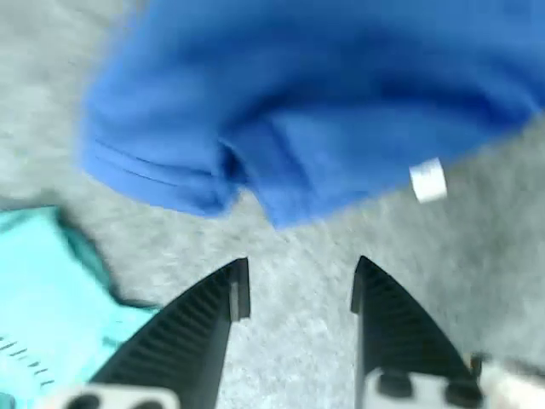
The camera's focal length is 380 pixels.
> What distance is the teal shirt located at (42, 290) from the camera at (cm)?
19.3 centimeters.
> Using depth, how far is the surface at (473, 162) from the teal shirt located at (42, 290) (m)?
0.223 meters.
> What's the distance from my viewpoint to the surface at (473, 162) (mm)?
189 millimeters.
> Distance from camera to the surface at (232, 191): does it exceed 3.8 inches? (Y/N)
Y.
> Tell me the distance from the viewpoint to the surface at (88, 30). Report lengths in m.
0.162 meters.
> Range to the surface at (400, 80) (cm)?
17.1 centimeters.
